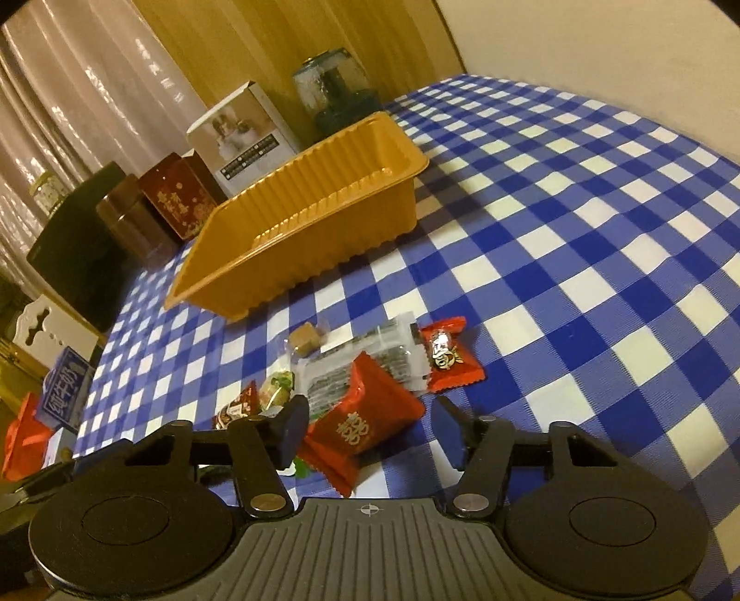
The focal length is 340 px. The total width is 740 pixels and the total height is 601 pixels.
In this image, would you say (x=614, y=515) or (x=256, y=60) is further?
(x=256, y=60)

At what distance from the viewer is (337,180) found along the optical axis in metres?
0.417

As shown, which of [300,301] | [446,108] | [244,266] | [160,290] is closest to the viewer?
[244,266]

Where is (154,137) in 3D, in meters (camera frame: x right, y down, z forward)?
(-0.968, -0.820, 1.177)

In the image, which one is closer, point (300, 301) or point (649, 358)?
point (649, 358)

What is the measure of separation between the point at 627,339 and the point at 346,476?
0.554 ft

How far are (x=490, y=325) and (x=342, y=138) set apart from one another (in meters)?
0.314

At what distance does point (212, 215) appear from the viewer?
1.403ft

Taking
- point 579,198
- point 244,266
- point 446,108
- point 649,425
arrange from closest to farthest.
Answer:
point 649,425
point 579,198
point 244,266
point 446,108

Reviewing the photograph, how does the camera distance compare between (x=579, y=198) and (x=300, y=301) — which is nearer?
(x=579, y=198)

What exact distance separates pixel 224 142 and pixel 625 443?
0.616 meters

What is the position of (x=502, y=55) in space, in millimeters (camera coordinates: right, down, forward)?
(233, -463, 442)

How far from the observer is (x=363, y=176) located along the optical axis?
41.4 cm

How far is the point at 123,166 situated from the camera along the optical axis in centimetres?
121.6

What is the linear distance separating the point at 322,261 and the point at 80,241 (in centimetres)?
84.0

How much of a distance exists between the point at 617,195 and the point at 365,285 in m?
0.225

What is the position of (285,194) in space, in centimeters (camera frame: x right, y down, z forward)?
(-11.1, -16.4, 42.5)

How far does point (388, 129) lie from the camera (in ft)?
1.052

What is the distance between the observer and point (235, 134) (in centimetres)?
47.4

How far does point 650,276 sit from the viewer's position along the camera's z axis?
16.2cm

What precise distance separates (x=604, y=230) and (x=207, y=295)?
339 mm

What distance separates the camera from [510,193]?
27.2 centimetres

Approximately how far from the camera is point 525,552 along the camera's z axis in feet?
0.137
